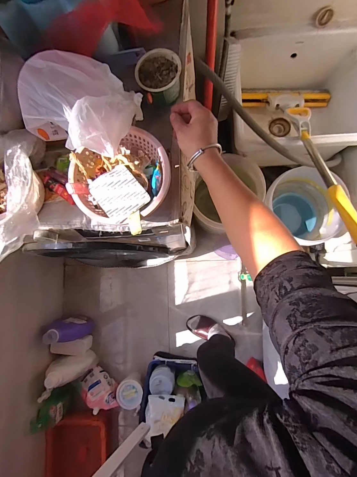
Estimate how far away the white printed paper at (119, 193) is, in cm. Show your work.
Opposite edges: (100, 175), (130, 215)
Actual size: about 8.5 cm
Apparent size = sqrt((130 - 100)^2 + (215 - 175)^2) = 50 px
Focal length: about 240 px
Depth = focal length * actual size / apparent size = 240 * 8.5 / 50 = 40.8 cm
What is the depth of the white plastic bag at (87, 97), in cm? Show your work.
Opposite edges: (18, 101), (141, 101)
Actual size: about 19.4 cm
Apparent size = 141 - 18 = 123 px
Depth = focal length * actual size / apparent size = 240 * 19.4 / 123 = 37.9 cm
